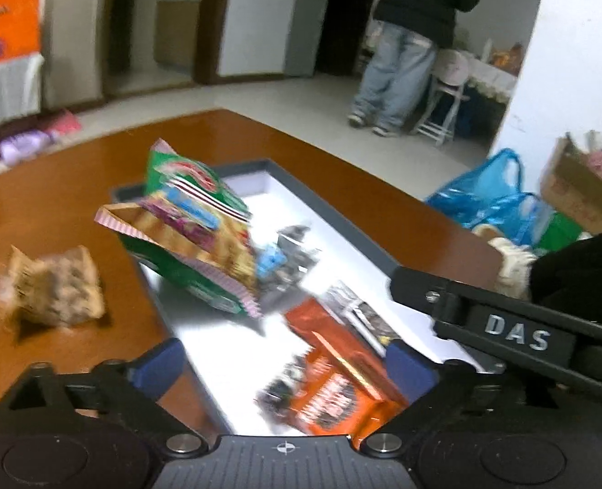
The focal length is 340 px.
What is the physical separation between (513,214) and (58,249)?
38.67 inches

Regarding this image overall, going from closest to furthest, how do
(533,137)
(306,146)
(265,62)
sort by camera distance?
(306,146) → (533,137) → (265,62)

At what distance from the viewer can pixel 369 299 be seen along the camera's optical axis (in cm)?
26.9

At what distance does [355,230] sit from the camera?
0.998ft

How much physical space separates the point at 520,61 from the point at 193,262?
290.2 centimetres

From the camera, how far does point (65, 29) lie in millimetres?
1453

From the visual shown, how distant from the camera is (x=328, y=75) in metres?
4.288

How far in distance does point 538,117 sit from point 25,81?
88.89 inches

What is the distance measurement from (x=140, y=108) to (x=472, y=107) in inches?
124.16

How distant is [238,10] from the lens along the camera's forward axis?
8.177 ft

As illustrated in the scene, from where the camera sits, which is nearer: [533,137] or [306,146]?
[306,146]

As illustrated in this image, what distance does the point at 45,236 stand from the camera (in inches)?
10.49

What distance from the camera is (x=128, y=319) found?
0.223m

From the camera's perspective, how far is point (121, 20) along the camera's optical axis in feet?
8.949

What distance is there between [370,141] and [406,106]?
387 millimetres

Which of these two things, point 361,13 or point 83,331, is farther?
point 361,13

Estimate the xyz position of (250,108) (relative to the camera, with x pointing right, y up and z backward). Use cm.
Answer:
(-35.8, 99.0, -233.8)

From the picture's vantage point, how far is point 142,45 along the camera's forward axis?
10.244 feet

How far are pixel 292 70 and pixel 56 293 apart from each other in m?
3.868

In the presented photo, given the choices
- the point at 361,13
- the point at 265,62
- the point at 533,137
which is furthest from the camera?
the point at 361,13

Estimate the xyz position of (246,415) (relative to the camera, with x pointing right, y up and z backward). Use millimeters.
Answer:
(-32, -101, -183)

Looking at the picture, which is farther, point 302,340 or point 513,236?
point 513,236

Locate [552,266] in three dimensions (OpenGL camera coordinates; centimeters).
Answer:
(43.3, -3.0, -47.2)
